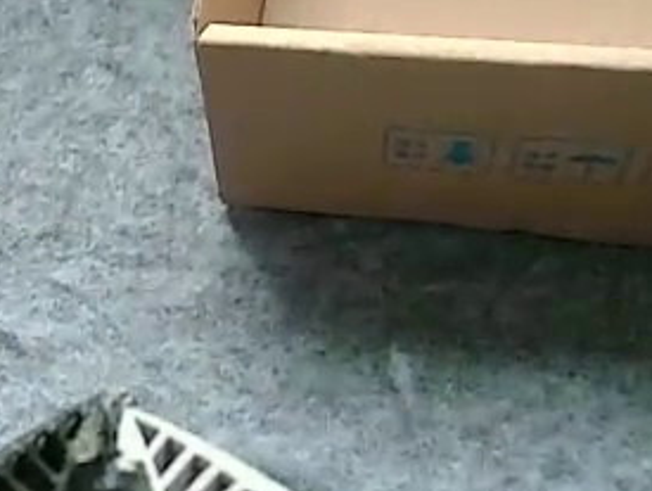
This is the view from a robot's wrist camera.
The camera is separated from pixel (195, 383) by 20.4 centimetres.
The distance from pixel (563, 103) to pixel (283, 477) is 8.1 centimetres.
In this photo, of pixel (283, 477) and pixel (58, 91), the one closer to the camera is pixel (283, 477).
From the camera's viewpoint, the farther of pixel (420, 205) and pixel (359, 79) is pixel (420, 205).
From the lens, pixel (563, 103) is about 18.3 centimetres away.
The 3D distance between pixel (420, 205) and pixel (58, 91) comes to 9.0 centimetres.
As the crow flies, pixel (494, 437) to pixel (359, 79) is 6.9 centimetres.
